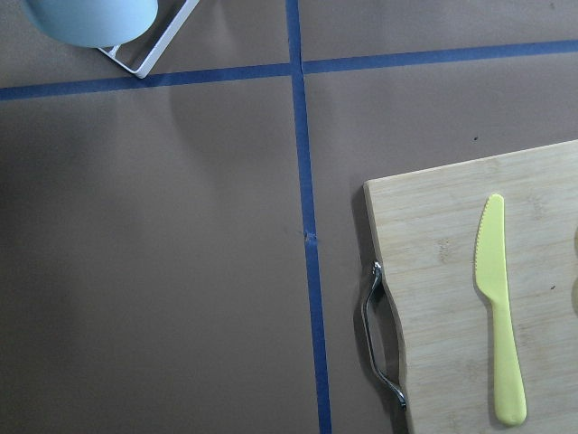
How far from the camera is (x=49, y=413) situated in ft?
1.062

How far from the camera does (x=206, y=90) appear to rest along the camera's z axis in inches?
12.88

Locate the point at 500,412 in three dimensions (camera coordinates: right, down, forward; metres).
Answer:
(0.158, 0.144, 0.312)

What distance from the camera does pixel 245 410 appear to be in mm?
326

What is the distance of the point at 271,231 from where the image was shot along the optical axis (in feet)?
1.073

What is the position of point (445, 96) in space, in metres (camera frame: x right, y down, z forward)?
(0.122, -0.096, 0.328)

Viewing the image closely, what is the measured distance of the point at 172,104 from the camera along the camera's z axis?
0.327m

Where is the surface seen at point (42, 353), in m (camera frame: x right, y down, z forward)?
(-0.191, 0.104, 0.324)

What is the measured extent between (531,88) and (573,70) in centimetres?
3.7

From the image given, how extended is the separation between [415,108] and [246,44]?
142 mm

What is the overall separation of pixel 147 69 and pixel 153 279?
0.534ft

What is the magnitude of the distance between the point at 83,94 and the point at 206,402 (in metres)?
0.258

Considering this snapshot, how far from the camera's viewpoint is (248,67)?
0.328 meters

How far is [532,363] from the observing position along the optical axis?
31.4cm

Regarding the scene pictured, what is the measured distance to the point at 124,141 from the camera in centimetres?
32.6

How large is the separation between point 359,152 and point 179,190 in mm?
144

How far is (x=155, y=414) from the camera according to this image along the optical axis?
32.5cm

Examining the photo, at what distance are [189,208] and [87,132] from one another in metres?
0.099
